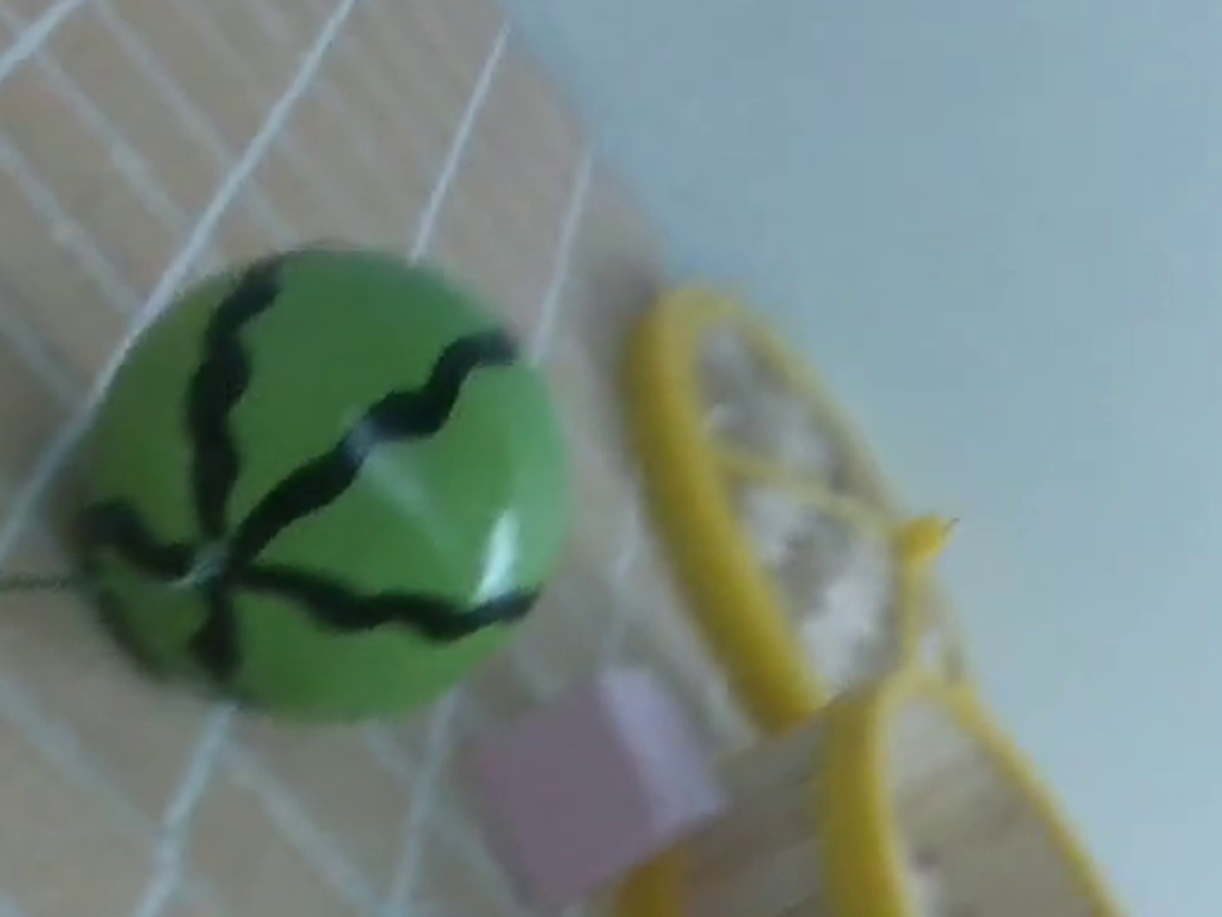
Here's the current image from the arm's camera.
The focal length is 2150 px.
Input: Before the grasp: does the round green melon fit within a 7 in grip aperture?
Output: Yes.
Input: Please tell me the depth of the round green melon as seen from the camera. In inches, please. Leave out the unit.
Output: 12.6
